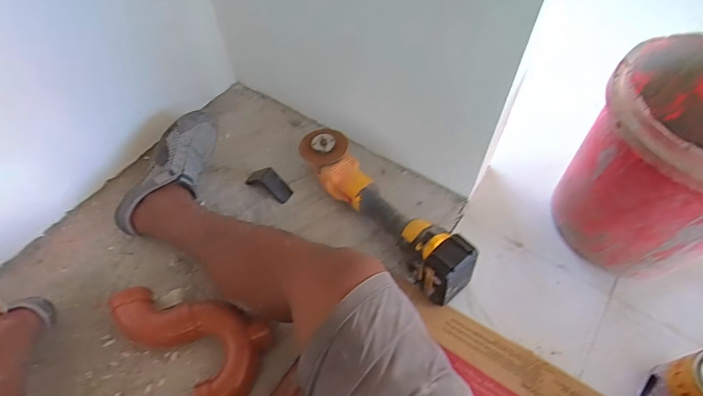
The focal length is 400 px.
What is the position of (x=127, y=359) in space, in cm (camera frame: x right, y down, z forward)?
(-35.5, 25.6, 63.7)

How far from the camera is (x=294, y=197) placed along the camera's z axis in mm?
800

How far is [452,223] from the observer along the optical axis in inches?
30.63

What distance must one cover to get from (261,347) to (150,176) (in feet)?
1.21

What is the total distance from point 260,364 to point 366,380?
235 millimetres

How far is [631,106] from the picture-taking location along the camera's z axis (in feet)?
1.69

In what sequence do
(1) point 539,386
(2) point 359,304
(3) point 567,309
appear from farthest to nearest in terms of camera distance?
(3) point 567,309 → (1) point 539,386 → (2) point 359,304

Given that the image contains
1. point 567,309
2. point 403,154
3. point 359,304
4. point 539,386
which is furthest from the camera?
point 403,154

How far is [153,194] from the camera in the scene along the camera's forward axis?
0.71 m

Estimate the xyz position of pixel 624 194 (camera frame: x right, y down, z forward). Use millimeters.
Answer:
(399, -5, 587)

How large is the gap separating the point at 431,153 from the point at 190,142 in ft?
1.51

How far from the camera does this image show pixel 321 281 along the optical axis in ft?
1.68

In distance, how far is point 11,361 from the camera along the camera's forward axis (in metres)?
0.57

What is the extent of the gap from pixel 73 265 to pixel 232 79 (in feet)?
1.65

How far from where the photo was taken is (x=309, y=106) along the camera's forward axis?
0.90 metres

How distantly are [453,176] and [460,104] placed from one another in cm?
15.6

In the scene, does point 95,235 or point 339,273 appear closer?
point 339,273

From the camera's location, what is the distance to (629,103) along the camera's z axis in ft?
1.69

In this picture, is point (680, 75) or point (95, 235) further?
point (95, 235)

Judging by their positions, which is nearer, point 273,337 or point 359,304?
point 359,304

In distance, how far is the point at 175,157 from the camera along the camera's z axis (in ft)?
2.42

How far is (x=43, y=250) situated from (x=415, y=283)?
0.68m

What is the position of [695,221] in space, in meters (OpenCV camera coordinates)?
(0.465, 0.031, 0.543)
